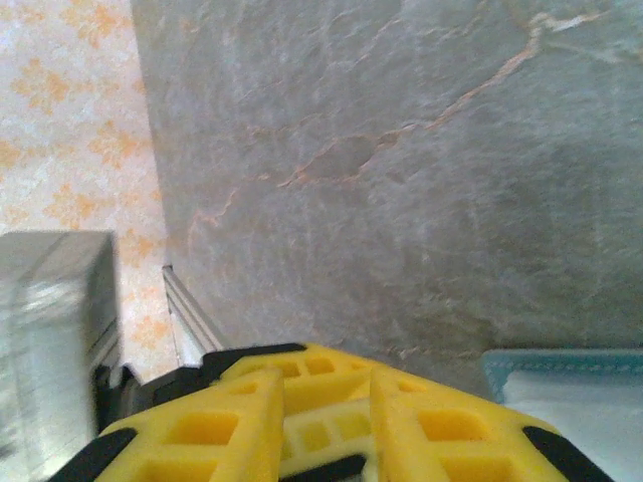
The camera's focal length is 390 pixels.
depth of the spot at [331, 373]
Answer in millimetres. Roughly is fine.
137 millimeters
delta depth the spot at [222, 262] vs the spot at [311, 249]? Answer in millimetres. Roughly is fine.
130 millimeters
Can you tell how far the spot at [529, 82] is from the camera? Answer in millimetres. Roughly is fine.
98 millimeters
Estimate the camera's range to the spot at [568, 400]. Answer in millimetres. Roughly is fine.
104 millimeters
